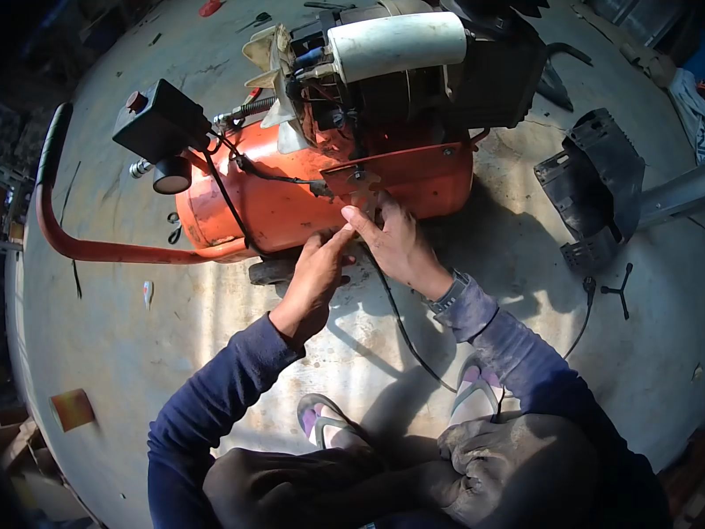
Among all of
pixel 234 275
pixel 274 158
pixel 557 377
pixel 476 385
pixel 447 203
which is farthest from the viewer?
pixel 234 275

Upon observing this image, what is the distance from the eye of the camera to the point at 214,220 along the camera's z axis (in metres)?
0.360

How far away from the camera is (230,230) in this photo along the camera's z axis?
371 millimetres

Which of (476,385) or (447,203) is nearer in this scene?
(447,203)

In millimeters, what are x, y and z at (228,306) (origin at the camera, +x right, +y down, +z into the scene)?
(-306, 100, 615)

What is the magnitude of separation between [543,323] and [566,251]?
17.6 centimetres

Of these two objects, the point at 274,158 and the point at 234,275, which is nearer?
the point at 274,158

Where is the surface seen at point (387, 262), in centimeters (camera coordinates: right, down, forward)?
(3.8, -0.2, 29.3)

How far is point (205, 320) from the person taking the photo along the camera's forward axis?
623 millimetres

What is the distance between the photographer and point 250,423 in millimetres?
576

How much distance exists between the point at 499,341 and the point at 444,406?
332mm

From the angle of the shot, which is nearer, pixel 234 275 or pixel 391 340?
pixel 391 340

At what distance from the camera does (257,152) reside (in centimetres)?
33.5

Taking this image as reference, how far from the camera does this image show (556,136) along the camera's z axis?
1.758ft

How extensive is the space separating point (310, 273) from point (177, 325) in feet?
2.030

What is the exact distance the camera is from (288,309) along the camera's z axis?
0.805 feet

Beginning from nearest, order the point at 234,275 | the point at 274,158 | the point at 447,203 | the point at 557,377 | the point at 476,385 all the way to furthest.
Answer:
the point at 557,377
the point at 274,158
the point at 447,203
the point at 476,385
the point at 234,275

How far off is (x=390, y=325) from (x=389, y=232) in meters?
0.303

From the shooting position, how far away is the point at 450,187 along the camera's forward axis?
1.145 ft

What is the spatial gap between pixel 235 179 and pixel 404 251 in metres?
0.248

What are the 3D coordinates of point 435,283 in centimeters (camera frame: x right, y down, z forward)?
(8.9, 2.0, 28.1)

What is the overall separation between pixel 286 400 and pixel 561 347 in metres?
0.666

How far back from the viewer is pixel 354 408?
54.0 centimetres
